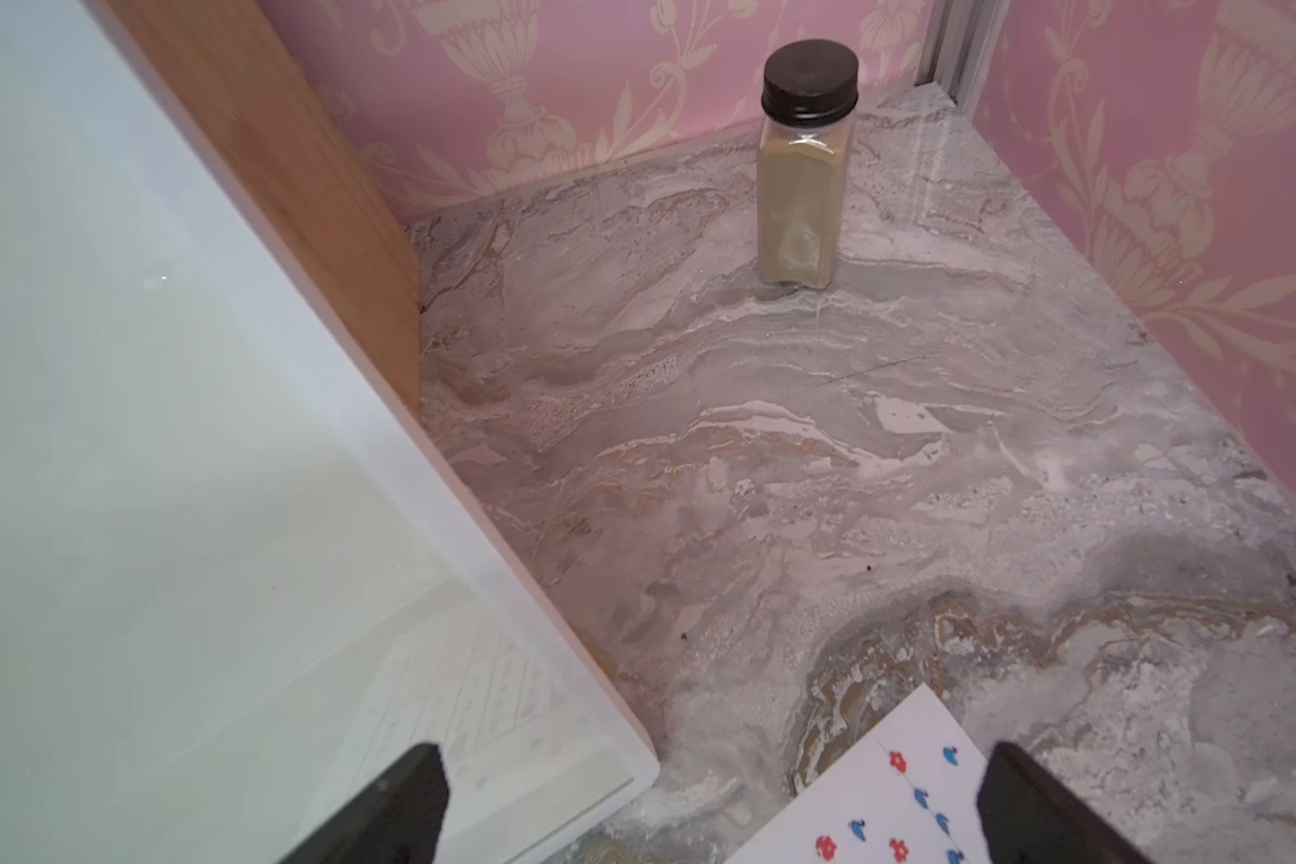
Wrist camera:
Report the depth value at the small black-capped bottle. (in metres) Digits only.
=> 0.264
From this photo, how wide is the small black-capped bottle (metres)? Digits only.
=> 0.044
